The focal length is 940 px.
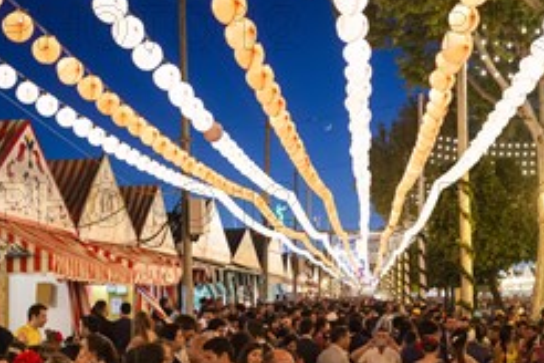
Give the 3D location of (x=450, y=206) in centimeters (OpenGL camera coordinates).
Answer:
(819, -124, -4403)

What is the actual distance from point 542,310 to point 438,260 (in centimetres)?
2316

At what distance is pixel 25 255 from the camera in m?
14.7

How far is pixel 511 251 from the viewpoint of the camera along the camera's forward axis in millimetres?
42692

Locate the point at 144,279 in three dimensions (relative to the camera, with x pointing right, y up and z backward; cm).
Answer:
(-277, -214, -2013)

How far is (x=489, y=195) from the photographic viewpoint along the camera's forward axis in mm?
41195

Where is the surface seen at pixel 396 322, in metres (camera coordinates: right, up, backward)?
(2.80, -3.17, -21.07)

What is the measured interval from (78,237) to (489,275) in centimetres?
2840

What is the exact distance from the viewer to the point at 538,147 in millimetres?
24548

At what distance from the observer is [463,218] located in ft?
78.6

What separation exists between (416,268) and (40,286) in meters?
45.8

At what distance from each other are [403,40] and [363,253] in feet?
58.6

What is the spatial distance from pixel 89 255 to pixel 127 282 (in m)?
2.06

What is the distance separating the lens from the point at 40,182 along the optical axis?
17158 mm

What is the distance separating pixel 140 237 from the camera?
26743 mm

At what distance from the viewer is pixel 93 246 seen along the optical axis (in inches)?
749

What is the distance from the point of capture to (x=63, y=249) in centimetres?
1595
